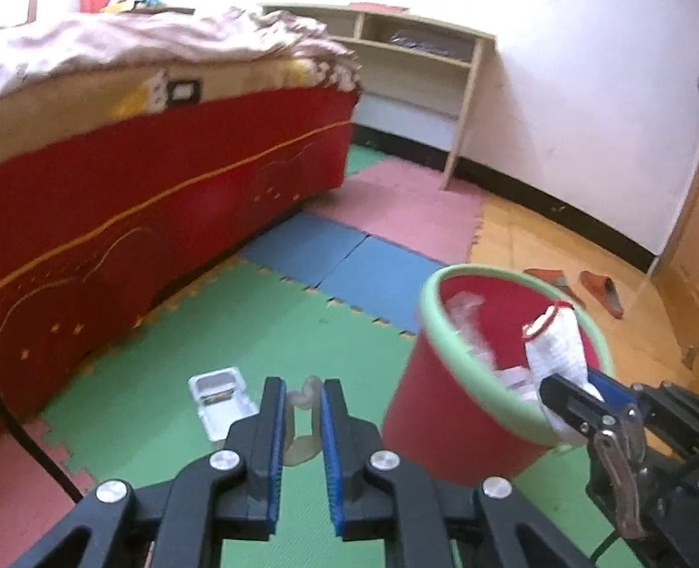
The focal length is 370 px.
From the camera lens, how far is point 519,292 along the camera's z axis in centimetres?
46.1

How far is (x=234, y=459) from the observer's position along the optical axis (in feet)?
0.245

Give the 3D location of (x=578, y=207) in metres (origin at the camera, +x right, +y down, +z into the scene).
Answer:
(1.260, -0.416, 1.678)

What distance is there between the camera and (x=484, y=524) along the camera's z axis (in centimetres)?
6.0

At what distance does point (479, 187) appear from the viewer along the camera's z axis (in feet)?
6.124

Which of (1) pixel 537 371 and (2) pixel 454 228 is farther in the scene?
(2) pixel 454 228

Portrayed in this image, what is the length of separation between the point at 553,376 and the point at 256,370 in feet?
1.571

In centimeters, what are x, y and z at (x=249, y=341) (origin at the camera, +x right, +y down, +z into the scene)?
(-17.1, 10.0, 60.9)

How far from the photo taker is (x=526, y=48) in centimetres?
142.3

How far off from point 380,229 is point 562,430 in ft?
3.136

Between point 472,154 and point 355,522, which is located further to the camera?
point 472,154

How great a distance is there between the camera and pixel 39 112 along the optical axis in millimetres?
267

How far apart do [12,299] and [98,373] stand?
204 millimetres

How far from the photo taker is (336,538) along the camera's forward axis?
36.8cm

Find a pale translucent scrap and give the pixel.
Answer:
[304,425]

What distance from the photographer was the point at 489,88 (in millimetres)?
1613

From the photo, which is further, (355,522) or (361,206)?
(361,206)

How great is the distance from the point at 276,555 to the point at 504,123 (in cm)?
198.5
